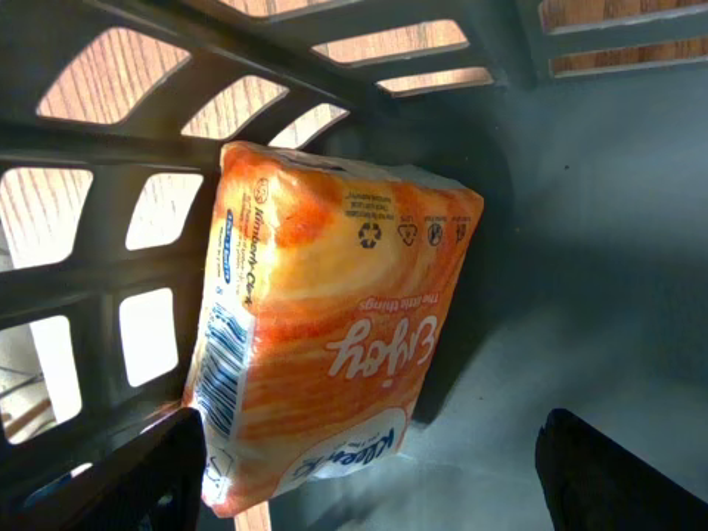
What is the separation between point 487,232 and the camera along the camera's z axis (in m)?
0.114

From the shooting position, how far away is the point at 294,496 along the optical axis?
155 mm

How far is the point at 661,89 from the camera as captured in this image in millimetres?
90

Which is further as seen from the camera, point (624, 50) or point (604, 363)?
point (604, 363)

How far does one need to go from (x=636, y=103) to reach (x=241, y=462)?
10.6cm

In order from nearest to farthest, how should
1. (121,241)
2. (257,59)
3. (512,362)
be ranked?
(257,59)
(121,241)
(512,362)

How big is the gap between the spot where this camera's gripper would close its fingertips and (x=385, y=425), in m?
0.018

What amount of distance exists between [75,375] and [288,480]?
48mm

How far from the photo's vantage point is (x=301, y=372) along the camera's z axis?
0.296 feet

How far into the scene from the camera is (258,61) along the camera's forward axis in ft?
0.236

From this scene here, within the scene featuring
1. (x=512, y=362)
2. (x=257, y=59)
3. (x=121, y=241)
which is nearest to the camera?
(x=257, y=59)

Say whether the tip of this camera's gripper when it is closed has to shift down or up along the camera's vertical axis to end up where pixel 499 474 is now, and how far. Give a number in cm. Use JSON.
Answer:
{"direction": "down", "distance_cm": 2.4}

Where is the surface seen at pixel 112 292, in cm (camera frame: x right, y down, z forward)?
(-4.7, 0.5, 9.5)

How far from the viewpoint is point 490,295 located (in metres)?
0.118

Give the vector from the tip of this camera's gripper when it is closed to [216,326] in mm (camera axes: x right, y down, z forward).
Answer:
(-29, -22, 0)

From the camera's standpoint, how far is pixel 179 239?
4.11 inches

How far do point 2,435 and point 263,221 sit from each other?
57 millimetres

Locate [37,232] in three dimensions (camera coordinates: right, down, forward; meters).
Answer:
(-0.136, -0.014, 0.208)

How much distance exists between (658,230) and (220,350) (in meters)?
0.094

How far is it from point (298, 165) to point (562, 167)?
5.9 centimetres

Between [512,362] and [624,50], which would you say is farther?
[512,362]

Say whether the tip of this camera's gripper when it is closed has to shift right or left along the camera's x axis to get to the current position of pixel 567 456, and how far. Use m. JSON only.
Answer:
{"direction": "right", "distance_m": 0.035}

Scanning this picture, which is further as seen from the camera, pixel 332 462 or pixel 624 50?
pixel 332 462

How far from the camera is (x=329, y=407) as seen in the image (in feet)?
0.313

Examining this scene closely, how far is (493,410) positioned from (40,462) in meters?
0.102

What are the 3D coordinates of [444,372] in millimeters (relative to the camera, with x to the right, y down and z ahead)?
(25, 29, 129)

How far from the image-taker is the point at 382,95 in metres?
0.102
